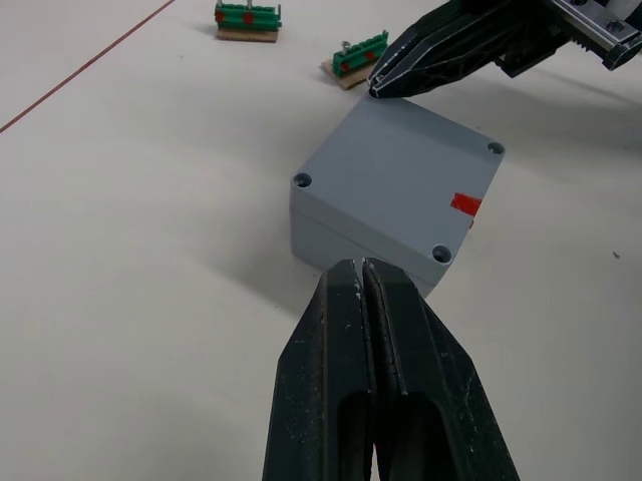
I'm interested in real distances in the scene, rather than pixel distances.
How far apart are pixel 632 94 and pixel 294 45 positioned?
0.269m

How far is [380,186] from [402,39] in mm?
80

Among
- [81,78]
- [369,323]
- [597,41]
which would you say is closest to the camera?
[369,323]

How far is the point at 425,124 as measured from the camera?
17.9cm

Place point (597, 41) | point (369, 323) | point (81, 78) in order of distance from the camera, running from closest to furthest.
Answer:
point (369, 323)
point (597, 41)
point (81, 78)

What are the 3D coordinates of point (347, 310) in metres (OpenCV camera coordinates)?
(0.005, 0.012, 0.070)

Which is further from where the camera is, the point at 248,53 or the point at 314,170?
the point at 248,53

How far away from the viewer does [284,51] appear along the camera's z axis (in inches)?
11.34

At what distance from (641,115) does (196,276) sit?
13.49 inches

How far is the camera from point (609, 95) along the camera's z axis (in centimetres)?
30.5

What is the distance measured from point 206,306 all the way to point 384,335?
0.448 feet

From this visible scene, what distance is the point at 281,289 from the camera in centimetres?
19.2

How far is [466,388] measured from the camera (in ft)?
0.198

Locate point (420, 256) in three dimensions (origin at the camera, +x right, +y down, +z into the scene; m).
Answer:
(0.037, 0.006, 0.145)

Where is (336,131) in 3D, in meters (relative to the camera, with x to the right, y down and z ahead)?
(0.007, -0.047, 0.173)

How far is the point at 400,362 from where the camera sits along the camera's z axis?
6.1 centimetres

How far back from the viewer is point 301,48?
291 mm

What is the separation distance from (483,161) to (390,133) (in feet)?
0.138

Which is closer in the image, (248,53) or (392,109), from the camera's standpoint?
(392,109)

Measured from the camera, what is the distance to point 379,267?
0.270 feet

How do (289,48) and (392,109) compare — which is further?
(289,48)

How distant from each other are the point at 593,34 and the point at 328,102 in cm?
15.0

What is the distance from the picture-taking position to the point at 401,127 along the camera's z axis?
177mm
